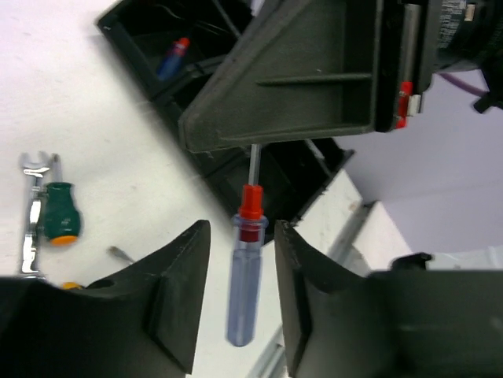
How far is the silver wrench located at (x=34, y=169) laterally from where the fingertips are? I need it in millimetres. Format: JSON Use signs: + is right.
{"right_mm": -211}
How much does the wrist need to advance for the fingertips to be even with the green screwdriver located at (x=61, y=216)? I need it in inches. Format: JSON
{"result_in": 3.0}
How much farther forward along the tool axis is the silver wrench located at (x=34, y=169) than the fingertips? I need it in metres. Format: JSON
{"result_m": 0.126}
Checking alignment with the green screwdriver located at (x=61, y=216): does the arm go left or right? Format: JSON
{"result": "left"}
